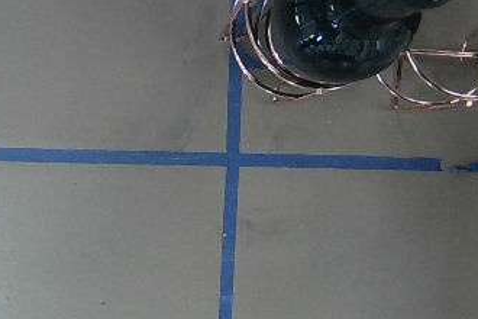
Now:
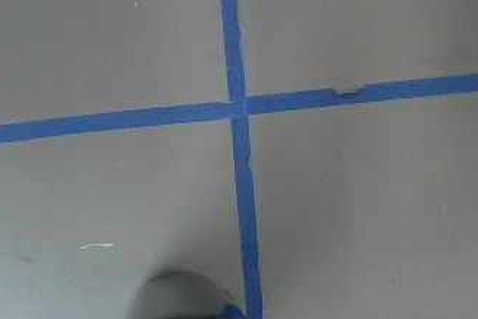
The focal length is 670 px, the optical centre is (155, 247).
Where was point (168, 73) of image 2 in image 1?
out of view
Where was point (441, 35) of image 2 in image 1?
[55, 117]
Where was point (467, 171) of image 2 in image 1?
[68, 222]
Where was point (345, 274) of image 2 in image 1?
out of view
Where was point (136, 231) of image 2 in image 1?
out of view
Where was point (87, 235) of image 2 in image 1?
out of view
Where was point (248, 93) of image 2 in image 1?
out of view
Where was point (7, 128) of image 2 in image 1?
out of view
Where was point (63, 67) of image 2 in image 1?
out of view
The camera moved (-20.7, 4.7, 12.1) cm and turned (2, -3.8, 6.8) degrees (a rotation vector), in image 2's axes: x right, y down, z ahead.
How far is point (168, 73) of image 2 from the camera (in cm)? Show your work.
Same point in image 1: out of view, so can't triangulate
Depth by eye ≈ 37.4 cm
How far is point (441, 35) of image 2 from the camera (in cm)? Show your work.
Same point in image 1: (55, 117)
Lens distortion: small
Without the rotation = (55, 117) rotated by (-2, 3.8, -6.8) degrees = (87, 152)
Parallax in x = 87 - 441 = -354 px
Pixels from centre = 87 - 155 = -68 px
Depth = (focal length * move right - pixels from centre * move ahead) / parallax = (670 * (-20.7) - (-68) * 12.1) / (-354) = (-13869 - (-822.8)) / (-354) = -13046.2 / (-354) = 36.9 cm
